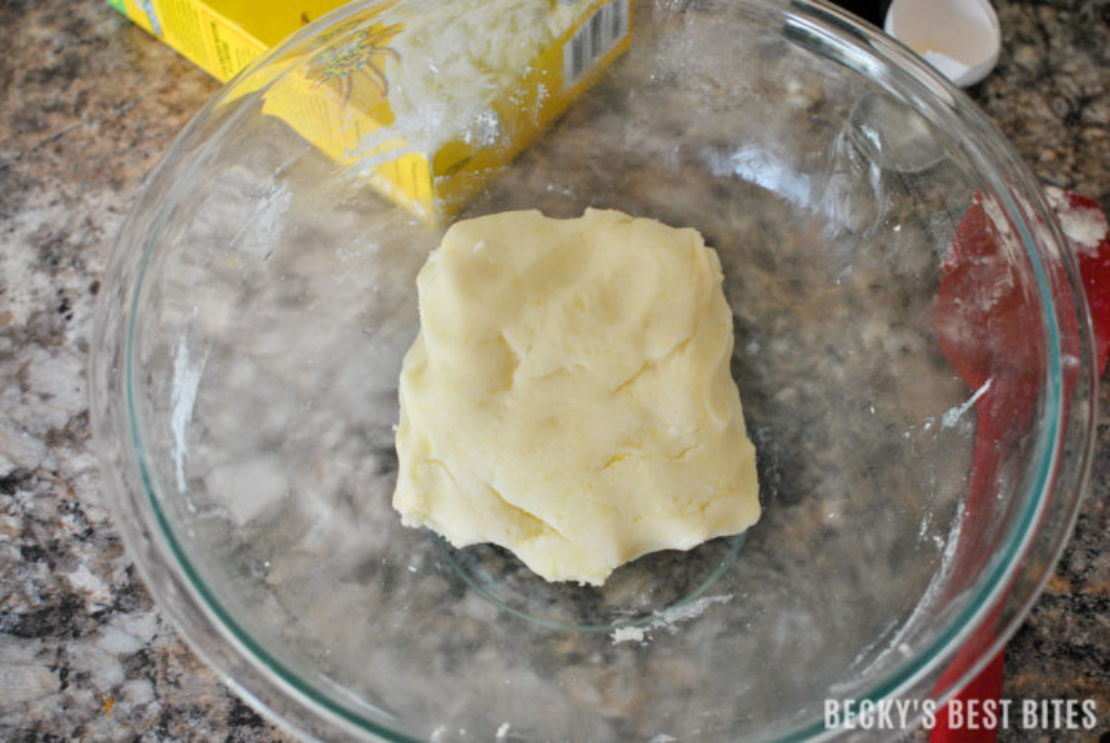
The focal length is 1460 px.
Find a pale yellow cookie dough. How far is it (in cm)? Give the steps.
Pixel: (574, 392)
Edges: (495, 215), (643, 552)
Size in the image = √((643 − 495)² + (552 − 215)²) = 368 px
True size ≈ 12.2 cm
Depth = focal length × true size / size in the image = 1460 × 12.2 / 368 = 48.4 cm
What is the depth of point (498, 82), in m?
0.536
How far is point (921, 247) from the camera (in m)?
0.531
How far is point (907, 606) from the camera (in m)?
0.484
